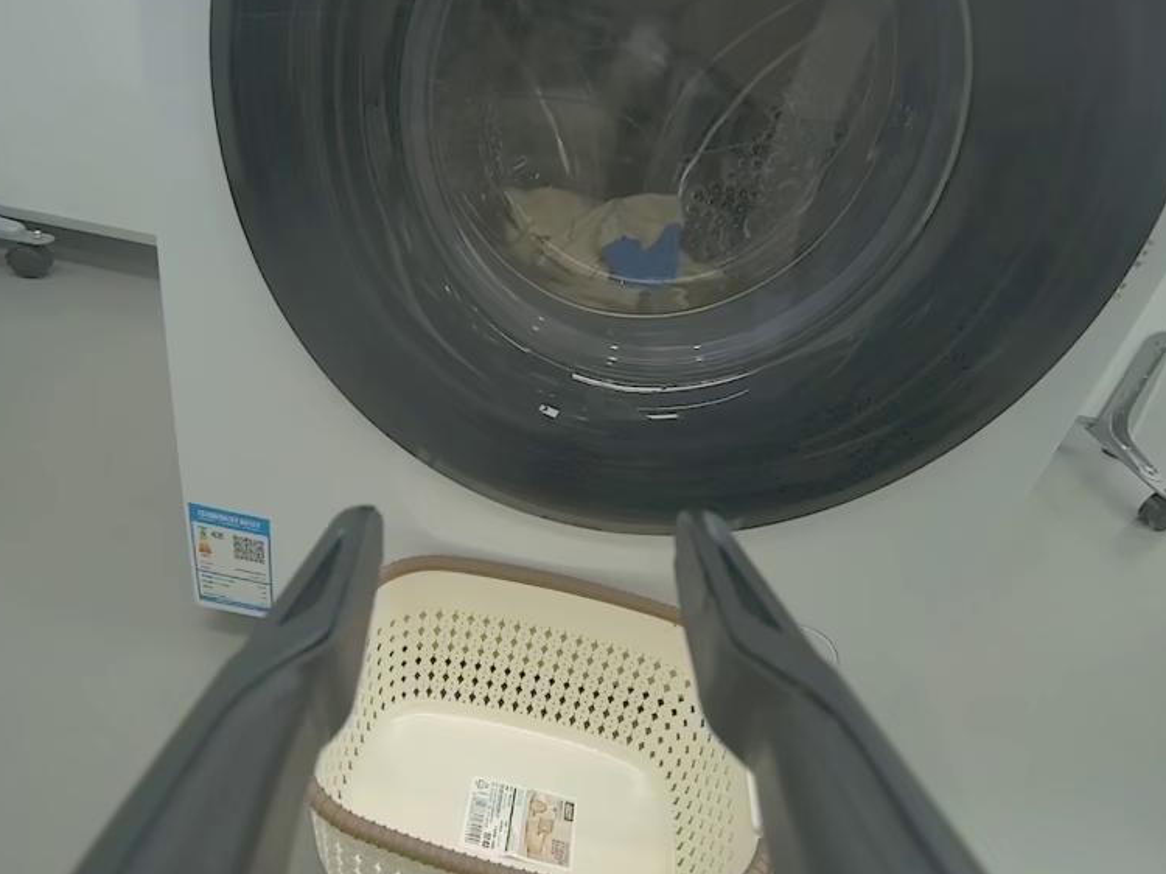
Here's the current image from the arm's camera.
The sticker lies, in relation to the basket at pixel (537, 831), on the left side of it in the image.
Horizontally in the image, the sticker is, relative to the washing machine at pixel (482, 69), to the left.
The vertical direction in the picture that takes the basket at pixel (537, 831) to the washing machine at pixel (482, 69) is up.
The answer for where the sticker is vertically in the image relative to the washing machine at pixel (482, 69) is down.
